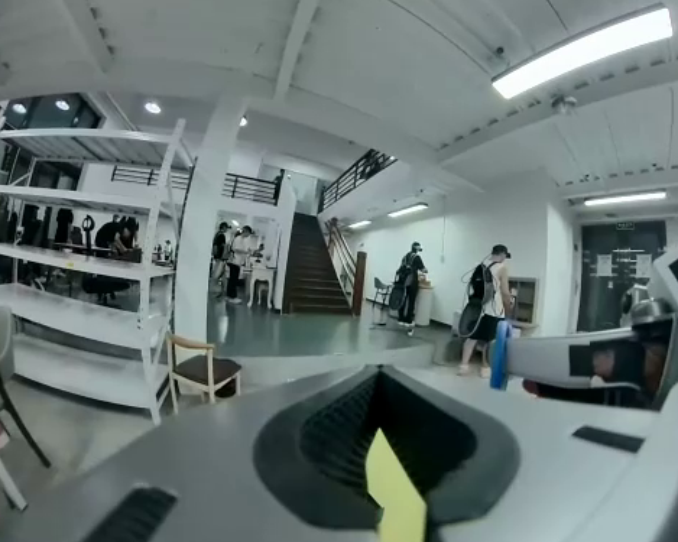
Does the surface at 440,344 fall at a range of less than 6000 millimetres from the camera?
Yes.

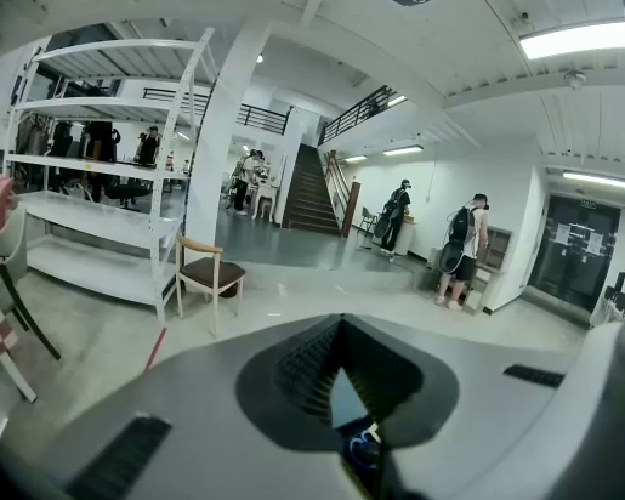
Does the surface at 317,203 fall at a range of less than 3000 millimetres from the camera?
No.

